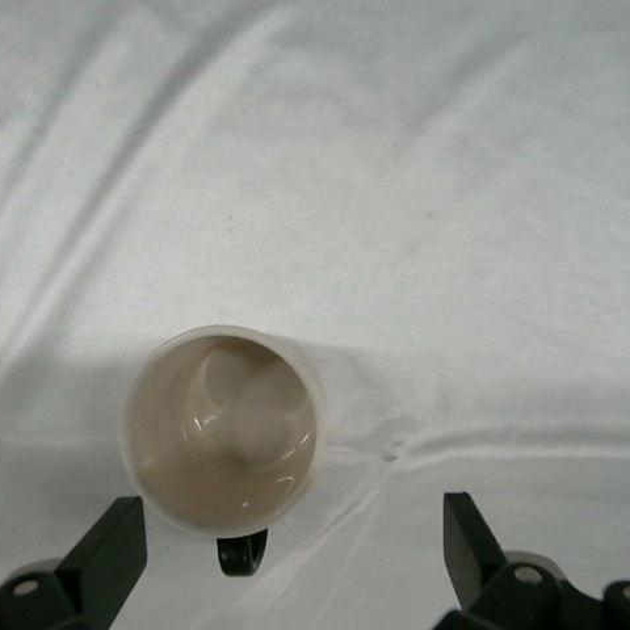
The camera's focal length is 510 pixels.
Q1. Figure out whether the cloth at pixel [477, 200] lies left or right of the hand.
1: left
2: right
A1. 2: right

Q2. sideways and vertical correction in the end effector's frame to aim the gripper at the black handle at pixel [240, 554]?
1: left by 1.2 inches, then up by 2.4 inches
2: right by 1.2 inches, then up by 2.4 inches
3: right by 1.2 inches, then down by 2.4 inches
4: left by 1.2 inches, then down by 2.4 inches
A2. 4: left by 1.2 inches, then down by 2.4 inches

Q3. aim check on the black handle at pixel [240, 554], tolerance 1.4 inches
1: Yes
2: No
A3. 2: No

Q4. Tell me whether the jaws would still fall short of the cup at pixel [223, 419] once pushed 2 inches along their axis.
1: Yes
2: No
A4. 1: Yes

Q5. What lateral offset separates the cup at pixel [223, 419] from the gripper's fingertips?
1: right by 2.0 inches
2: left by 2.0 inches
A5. 2: left by 2.0 inches

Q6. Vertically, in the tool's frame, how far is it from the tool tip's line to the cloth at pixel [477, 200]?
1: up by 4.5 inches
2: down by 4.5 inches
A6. 1: up by 4.5 inches

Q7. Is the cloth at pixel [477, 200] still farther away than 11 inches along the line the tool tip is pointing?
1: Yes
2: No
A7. 2: No

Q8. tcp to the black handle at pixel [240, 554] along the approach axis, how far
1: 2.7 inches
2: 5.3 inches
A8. 1: 2.7 inches

